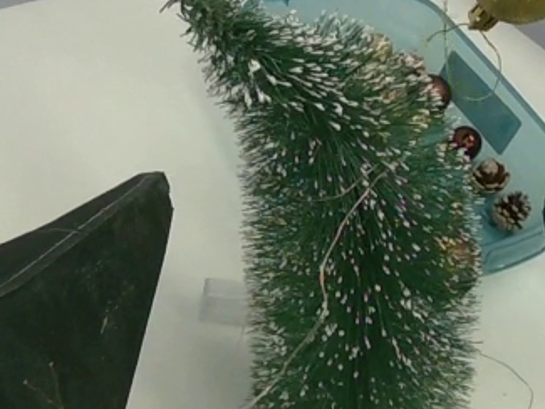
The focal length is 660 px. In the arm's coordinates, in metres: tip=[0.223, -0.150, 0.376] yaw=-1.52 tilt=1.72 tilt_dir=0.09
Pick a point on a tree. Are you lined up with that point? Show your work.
Tree: at (361, 250)
Where the gripper would land if lowered straight down: below the image
Offset right in the image: about 0.018 m
Offset up in the image: about 0.036 m
Image right, in the arm's axes = (cos(yaw), sin(yaw)) = (cos(-1.52), sin(-1.52)) = (0.051, -0.999)
Image up, in the arm's axes = (-sin(yaw), cos(yaw)) = (0.999, 0.051)
Move = offset right * image right + offset up * image up = 0.018 * (0.051, -0.999) + 0.036 * (0.999, 0.051) = (0.037, -0.016) m
New position = tip + move = (0.223, -0.150) + (0.037, -0.016) = (0.260, -0.166) m
Distance to move = sqrt(0.037^2 + (-0.016)^2) = 0.040 m
Lined up (within 0.02 m)? 0.040 >= 0.02, so no
